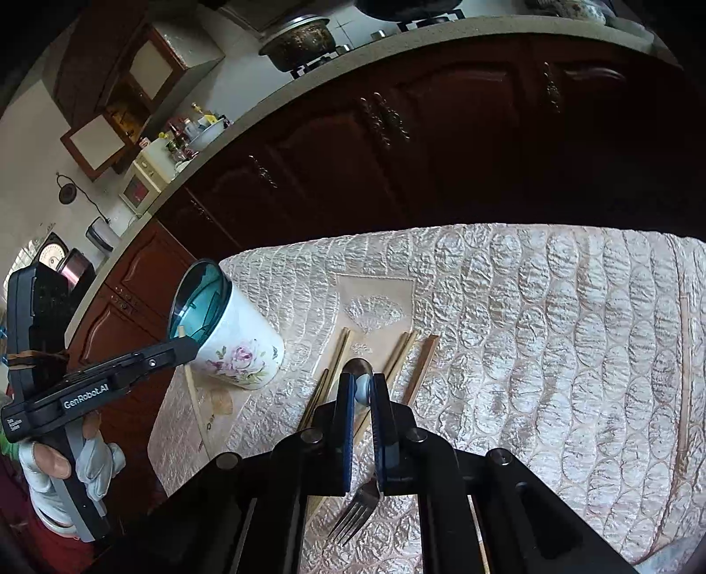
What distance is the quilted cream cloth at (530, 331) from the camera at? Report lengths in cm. 19.9
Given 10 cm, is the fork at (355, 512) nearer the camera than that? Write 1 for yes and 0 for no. 0
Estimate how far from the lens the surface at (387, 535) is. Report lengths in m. 0.163
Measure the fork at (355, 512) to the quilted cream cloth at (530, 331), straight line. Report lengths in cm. 21.5
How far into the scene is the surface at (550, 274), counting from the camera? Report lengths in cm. 18.9
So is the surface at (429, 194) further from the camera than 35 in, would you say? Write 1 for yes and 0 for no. 0
